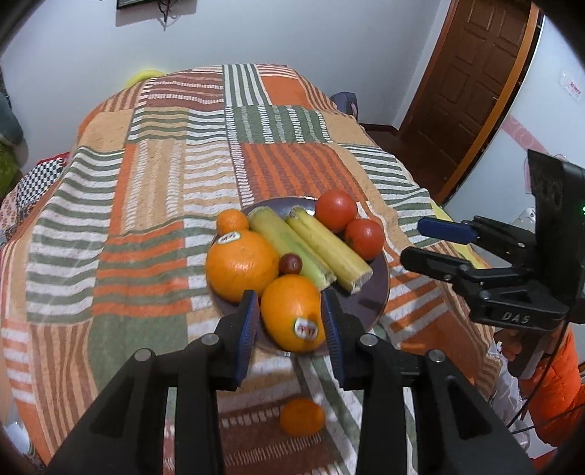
- Is the dark plate at column 380, row 285 nearer to the camera than the loose mandarin at column 302, row 416, or the other way round?
- The loose mandarin is nearer the lens.
- Given the spot at pixel column 470, row 252 and the small mandarin at column 232, row 222, return the one farther from the camera.
- The spot at pixel column 470, row 252.
- Depth to the dark grape at column 290, row 263, please.
- 190 mm or so.
- Please give distance of the loose mandarin at column 302, row 416 from the dark grape at column 290, row 263.
- My estimate is 125 mm.
- Please compare the spot at pixel column 453, row 104 and the spot at pixel column 308, row 142 and say which is nearer to the camera.
- The spot at pixel column 308, row 142.
- The spot at pixel column 287, row 391 vs the spot at pixel column 149, row 399: is the first one farther from the camera? Write 1 for yes and 0 for no.
- 1
- Camera distance of the spot at pixel column 431, row 329?
- The depth is 221 mm.
